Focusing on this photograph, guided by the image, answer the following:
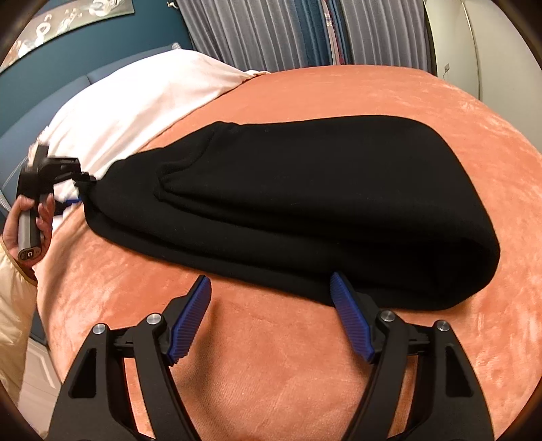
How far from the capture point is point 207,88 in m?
0.813

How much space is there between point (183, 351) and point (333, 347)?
7.2 centimetres

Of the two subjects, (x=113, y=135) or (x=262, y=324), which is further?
(x=113, y=135)

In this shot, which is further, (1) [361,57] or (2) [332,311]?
(1) [361,57]

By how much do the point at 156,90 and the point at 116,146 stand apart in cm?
29.1

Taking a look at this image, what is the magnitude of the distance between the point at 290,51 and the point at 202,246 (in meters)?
2.085

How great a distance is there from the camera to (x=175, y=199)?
176 mm

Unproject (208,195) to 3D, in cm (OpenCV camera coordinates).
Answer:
(-4.7, -2.1, 15.3)

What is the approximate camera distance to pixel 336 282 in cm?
10.3

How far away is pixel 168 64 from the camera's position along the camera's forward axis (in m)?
0.687

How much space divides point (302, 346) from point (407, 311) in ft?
0.209

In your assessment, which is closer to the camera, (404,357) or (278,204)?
(404,357)

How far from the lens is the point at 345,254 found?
10.8 cm

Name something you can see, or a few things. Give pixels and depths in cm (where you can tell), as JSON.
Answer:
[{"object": "orange blanket", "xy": [271, 357], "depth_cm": 9.1}, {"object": "black pants", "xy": [305, 186]}]

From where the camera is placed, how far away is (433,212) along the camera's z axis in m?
0.072

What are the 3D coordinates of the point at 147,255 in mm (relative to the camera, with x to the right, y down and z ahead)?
(-118, 32, 173)

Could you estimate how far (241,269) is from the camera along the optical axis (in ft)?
0.438

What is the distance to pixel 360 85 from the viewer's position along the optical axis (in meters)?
0.483
